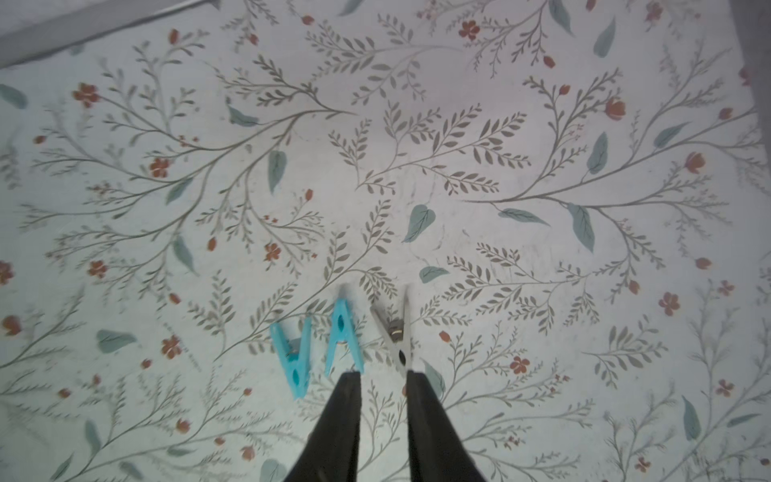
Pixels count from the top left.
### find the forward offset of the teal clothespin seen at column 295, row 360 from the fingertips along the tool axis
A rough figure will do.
8 centimetres

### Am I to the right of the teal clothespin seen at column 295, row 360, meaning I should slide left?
yes

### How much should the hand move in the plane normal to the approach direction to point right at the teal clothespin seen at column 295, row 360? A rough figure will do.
left: 7 centimetres and down: 9 centimetres

